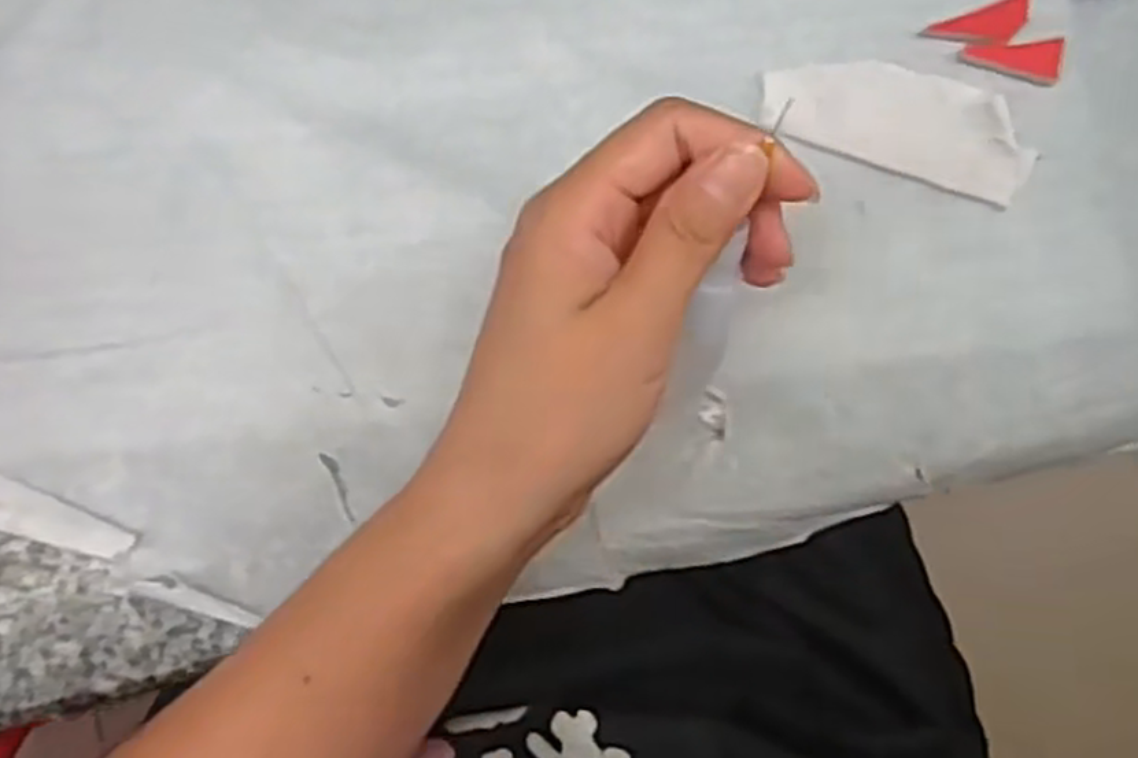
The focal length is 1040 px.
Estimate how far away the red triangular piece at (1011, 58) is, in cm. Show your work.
Edge pixels: (958, 59), (1065, 52)
True size ≈ 3.6 cm
Size in pixels = √((1065 − 958)² + (59 − 52)²) = 107 px
Depth = focal length × true size / size in pixels = 1040 × 3.6 / 107 = 35.0 cm
